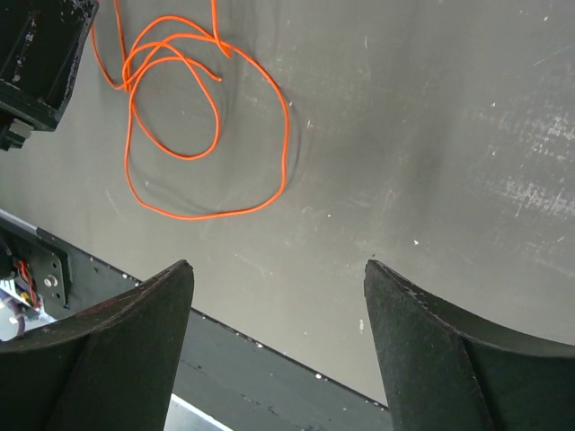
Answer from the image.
(1) How far is the spot at x=2, y=188 from where the picture was taken? Use a full sentence.
Solution: In this image, the depth of the spot at x=2, y=188 is roughly 37.8 centimeters.
(2) Say the depth of the spot at x=486, y=287. Use a full sentence.
Solution: The spot at x=486, y=287 has a depth from the camera of 20.0 centimeters.
(3) Estimate depth: the spot at x=362, y=207. Use a full sentence.
Solution: The z-distance from the camera to the spot at x=362, y=207 is 21.5 centimeters.
(4) Of the spot at x=385, y=351 and the spot at x=287, y=333, which has the smaller depth? Use a full sentence.
Solution: For the spot at x=385, y=351 versus the spot at x=287, y=333, closer to the camera is the spot at x=385, y=351.
(5) How far apart are the spot at x=287, y=333 and the spot at x=385, y=351 in real space, point to point? Use a full sentence.
Solution: Taking depth into account, the spot at x=287, y=333 and the spot at x=385, y=351 are 16.9 centimeters apart.
